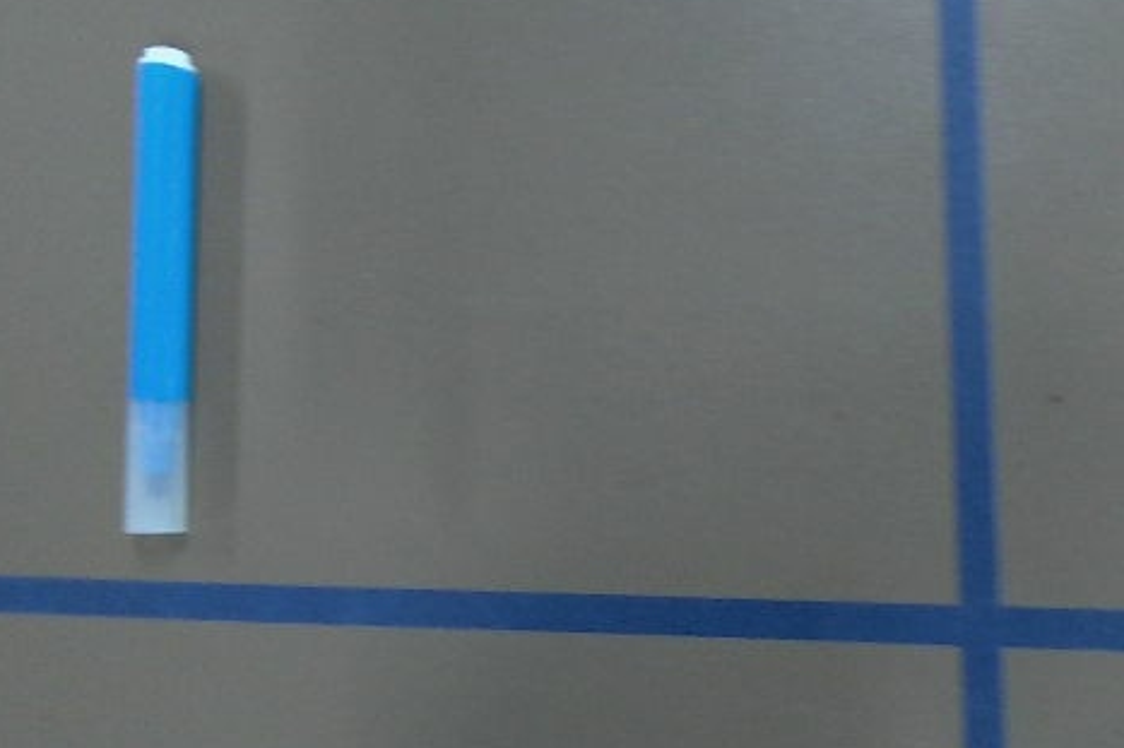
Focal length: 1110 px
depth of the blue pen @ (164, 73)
Around 30.8 centimeters.
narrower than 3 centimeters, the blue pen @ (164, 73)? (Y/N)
Y.
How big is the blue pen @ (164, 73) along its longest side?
Around 13.5 centimeters.
